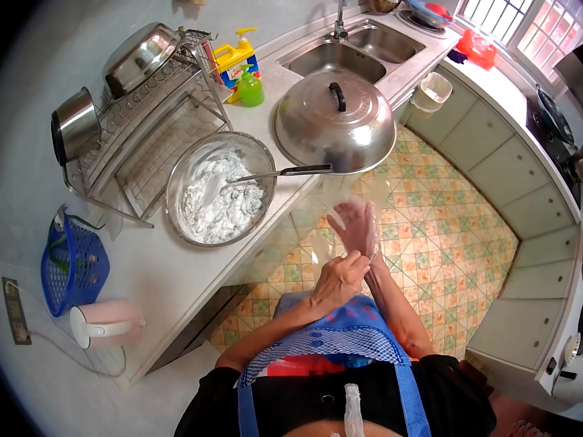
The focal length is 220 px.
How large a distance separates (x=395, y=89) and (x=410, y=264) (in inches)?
42.32

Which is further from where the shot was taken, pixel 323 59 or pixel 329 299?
pixel 323 59

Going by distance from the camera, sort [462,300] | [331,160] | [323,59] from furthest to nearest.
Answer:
[462,300] > [323,59] > [331,160]

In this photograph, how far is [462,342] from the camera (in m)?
1.095

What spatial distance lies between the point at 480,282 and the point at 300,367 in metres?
1.708

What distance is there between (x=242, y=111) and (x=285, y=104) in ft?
0.611

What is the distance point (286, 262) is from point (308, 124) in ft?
2.989

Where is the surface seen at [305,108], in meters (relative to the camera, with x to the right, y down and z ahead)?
(0.035, -0.305, 0.569)

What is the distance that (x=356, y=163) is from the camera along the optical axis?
0.701m

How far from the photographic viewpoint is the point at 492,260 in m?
1.196

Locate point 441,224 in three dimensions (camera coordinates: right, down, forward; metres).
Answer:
(1.070, 0.044, 1.354)

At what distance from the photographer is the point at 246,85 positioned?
25.04 inches

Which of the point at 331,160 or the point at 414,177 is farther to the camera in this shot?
the point at 414,177

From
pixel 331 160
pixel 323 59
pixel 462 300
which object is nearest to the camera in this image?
pixel 331 160

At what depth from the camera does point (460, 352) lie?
107.4 cm

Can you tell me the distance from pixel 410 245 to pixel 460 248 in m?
0.442

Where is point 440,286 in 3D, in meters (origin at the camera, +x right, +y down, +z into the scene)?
(1.024, 0.484, 1.249)

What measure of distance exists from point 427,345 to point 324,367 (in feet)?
0.719

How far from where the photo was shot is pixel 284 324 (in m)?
0.346

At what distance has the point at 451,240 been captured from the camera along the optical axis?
50.52 inches

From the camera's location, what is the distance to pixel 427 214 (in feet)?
4.463

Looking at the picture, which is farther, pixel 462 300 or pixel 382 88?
pixel 462 300

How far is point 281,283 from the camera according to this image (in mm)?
1337
